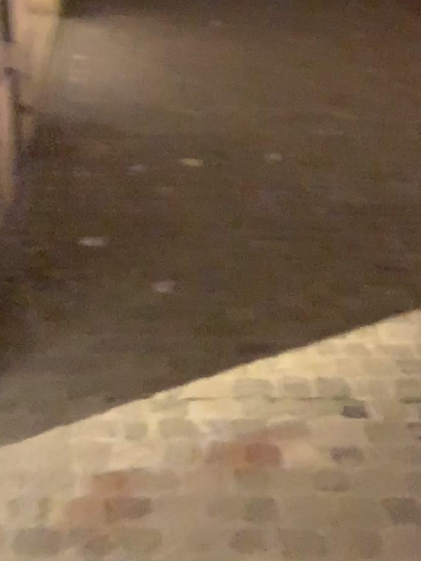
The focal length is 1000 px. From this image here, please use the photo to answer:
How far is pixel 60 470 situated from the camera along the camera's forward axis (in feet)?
7.35

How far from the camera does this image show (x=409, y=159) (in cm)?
444

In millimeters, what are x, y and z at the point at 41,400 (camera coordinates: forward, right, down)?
(2505, -420, 300)

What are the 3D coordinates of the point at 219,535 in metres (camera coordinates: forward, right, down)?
(2.05, 0.02, 0.52)

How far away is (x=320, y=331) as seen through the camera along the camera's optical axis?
9.49 ft

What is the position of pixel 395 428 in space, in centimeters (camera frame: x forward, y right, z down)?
(243, 45, 36)

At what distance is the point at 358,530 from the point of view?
6.81ft

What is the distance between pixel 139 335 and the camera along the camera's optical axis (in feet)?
9.29

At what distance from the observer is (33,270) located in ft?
10.5

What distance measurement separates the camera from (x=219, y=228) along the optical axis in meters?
3.60

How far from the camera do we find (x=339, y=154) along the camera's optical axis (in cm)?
446

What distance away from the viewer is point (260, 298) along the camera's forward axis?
3.08 metres
